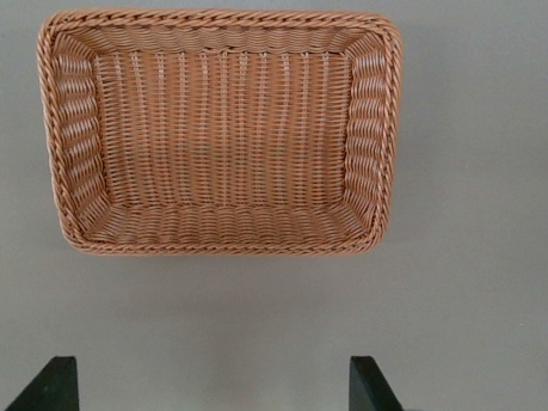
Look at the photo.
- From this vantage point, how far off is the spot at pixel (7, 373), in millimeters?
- I'd estimate 588 mm.
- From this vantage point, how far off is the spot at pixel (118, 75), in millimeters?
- I'd estimate 476 mm.
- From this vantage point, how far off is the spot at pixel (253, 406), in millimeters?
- I'd estimate 634 mm.
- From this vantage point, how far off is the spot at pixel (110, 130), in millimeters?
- I'd estimate 494 mm.
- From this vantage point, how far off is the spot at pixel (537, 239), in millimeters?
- I'd estimate 586 mm.
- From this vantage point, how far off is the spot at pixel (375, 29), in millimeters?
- I'd estimate 430 mm.
